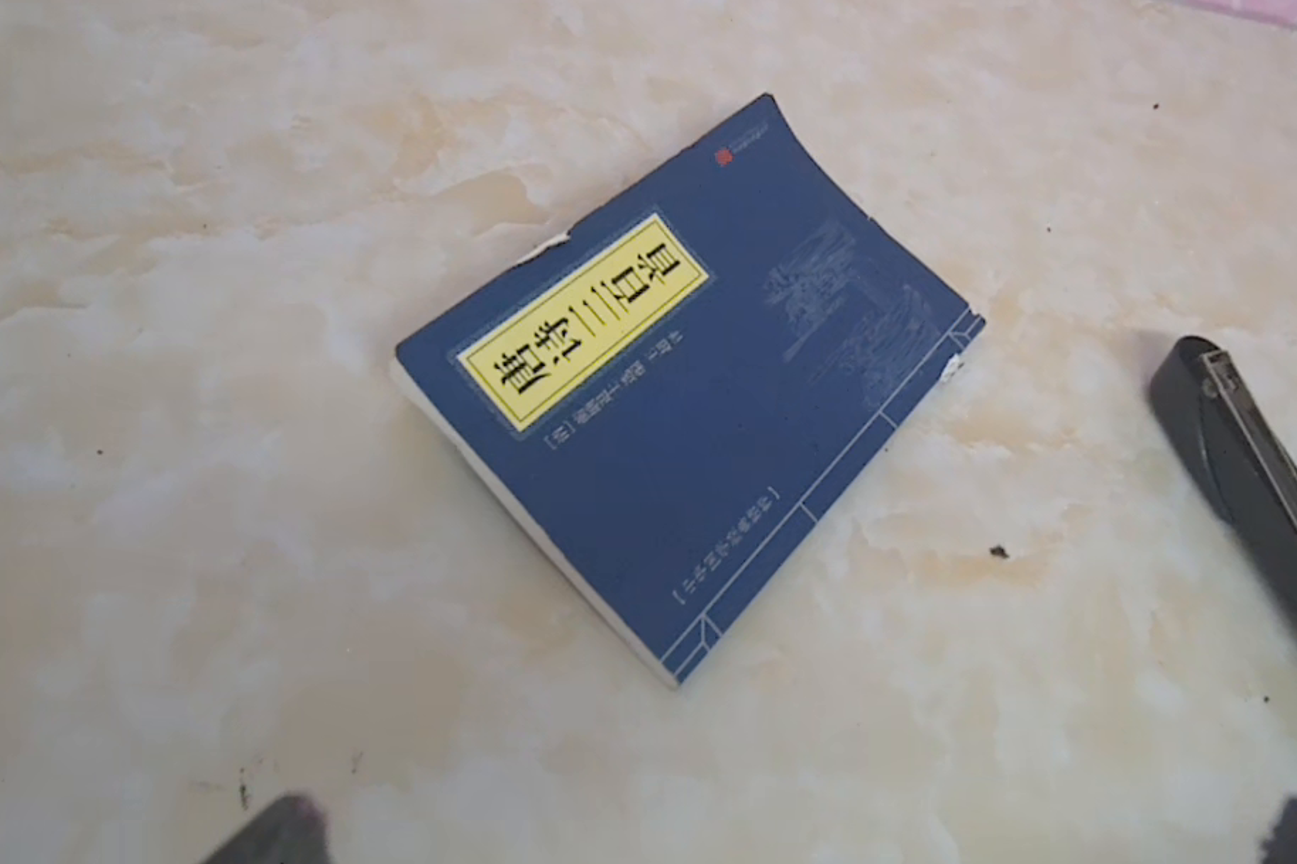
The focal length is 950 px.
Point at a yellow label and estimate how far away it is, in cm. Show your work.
Location: (592, 319)
Edges: (487, 395), (678, 243)
Span in the image = √((678 - 487)² + (395 - 243)²) = 244 px
Actual span ≈ 8.7 cm
Depth = focal length × actual span / span in the image = 950 × 8.7 / 244 = 33.9 cm
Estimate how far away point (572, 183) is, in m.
0.39
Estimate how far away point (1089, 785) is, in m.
0.30
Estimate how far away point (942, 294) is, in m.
0.39
